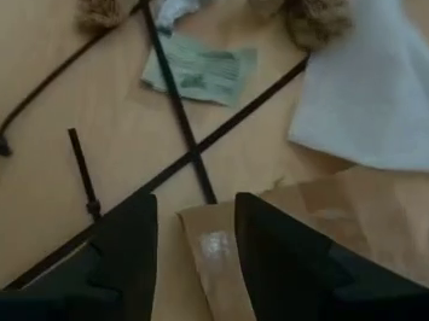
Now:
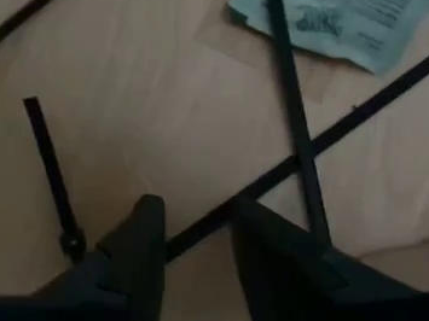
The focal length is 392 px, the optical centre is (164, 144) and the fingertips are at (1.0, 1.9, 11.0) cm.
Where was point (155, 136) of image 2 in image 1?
[109, 153]
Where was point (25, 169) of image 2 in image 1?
[40, 180]
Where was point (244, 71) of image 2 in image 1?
[155, 113]
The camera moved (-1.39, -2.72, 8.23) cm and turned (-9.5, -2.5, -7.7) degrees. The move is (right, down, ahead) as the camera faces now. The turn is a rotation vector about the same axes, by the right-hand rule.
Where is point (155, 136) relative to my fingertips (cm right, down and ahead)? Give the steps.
Same point in image 1: (109, 153)
Lens distortion: small
With the camera's turn undone = (109, 153) rotated by (9.5, 2.5, 7.7) degrees = (129, 82)
Shift in y = 82 - 136 = -54 px
Pixels from centre = 82 - 144 = -62 px
Depth = (focal length × move down - pixels from centre × move ahead) / shift = (392 × (-2.72) - (-62) × 8.23) / (-54) = (-1066.24 - (-510.26)) / (-54) = -555.98 / (-54) = 10.3 cm
Right of the camera = (x - centre x) × depth / focal length = (155 - 164) × 10.3 / 392 = -0.2 cm
Down from the camera = (y - centre y) × depth / focal length = (136 - 144) × 10.3 / 392 = -0.2 cm
From the fingertips = (right, down, depth) - fingertips = (-0.2, -0.2, 10.3) - (1.0, 1.9, 11.0) = (-1.2, -2.1, -0.7) cm
Between the fingers? no
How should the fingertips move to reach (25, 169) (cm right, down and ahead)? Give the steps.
Same point in image 1: (40, 180)
Lens distortion: small
With the camera's turn undone = (40, 180) rotated by (9.5, 2.5, 7.7) degrees = (59, 99)
Shift in y = 99 - 169 = -70 px
Pixels from centre = 99 - 144 = -45 px
Depth = (focal length × move down - pixels from centre × move ahead) / shift = (392 × (-2.72) - (-45) × 8.23) / (-70) = (-1066.24 - (-370.35)) / (-70) = -695.89 / (-70) = 9.9 cm
Right of the camera = (x - centre x) × depth / focal length = (25 - 164) × 9.9 / 392 = -3.5 cm
Down from the camera = (y - centre y) × depth / focal length = (169 - 144) × 9.9 / 392 = 0.6 cm
From the fingertips = (right, down, depth) - fingertips = (-3.5, 0.6, 9.9) - (1.0, 1.9, 11.0) = (-4.5, -1.3, -1.1) cm
Between the fingers? maybe
